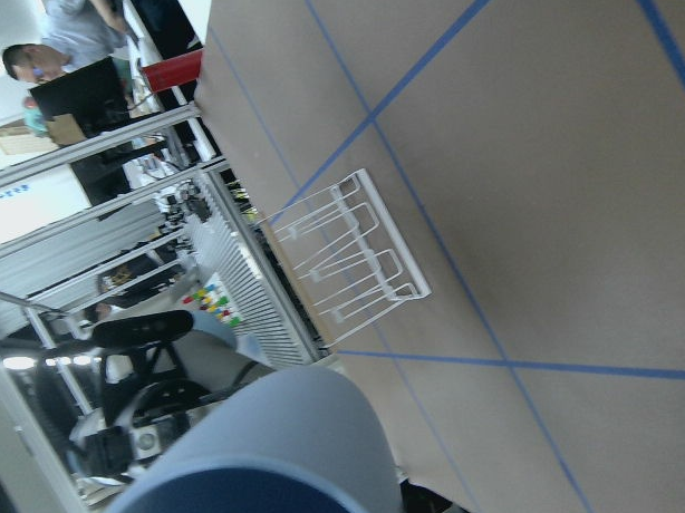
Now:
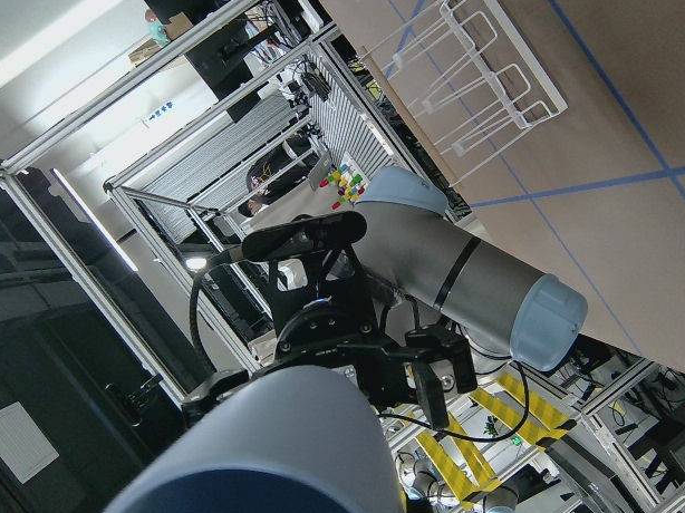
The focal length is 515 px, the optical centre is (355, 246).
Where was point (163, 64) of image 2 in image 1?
[44, 172]
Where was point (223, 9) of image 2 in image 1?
[120, 131]
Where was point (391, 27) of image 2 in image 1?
[284, 186]
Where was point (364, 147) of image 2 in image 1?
[236, 273]
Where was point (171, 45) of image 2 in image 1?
[57, 156]
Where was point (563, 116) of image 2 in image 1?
[427, 299]
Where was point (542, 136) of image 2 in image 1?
[408, 310]
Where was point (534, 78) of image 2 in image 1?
[405, 264]
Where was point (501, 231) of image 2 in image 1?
[362, 379]
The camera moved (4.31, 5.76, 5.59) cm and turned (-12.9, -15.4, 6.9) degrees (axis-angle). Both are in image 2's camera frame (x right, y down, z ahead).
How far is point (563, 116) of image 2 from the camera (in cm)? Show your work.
Same point in image 1: (427, 299)
Lens distortion: small
Without the rotation = (427, 299) rotated by (12.9, 15.4, -6.9) degrees = (578, 163)
Parallax in y = 163 − 116 = 47 px
Pixels from centre = 163 − 246 = -83 px
Depth = (focal length × move down − pixels from centre × move ahead) / parallax = (515 × 5.76 − (-83) × 5.59) / 47 = (2966.4 − (-463.97)) / 47 = 3430.37 / 47 = 73.0 cm
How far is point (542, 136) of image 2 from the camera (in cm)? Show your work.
Same point in image 1: (408, 310)
Lens distortion: small
Without the rotation = (408, 310) rotated by (12.9, 15.4, -6.9) degrees = (556, 177)
Parallax in y = 177 − 136 = 41 px
Pixels from centre = 177 − 246 = -69 px
Depth = (focal length × move down − pixels from centre × move ahead) / parallax = (515 × 5.76 − (-69) × 5.59) / 41 = (2966.4 − (-385.71)) / 41 = 3352.11 / 41 = 81.8 cm
